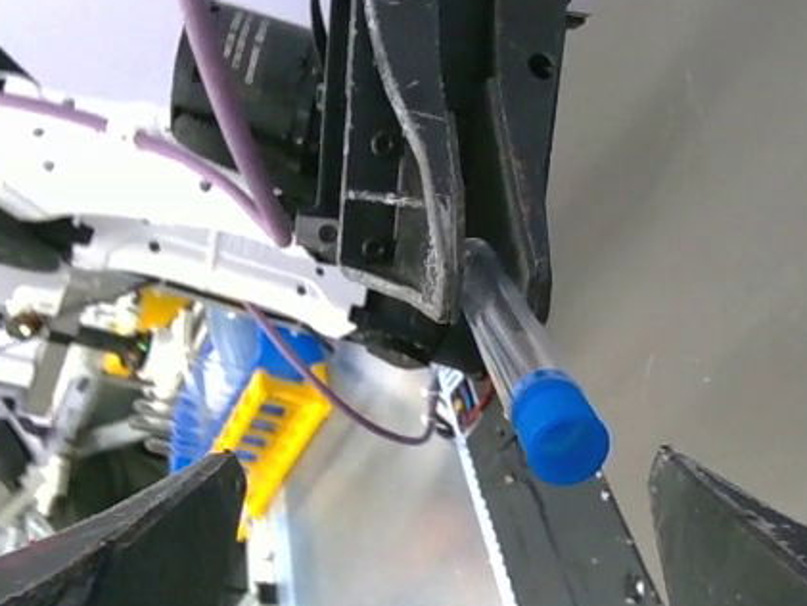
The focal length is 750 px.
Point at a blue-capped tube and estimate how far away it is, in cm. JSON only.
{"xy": [562, 434], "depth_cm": 10.7}
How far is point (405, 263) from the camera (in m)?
0.197
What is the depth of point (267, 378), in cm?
90.9
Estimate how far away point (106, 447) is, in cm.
313.2
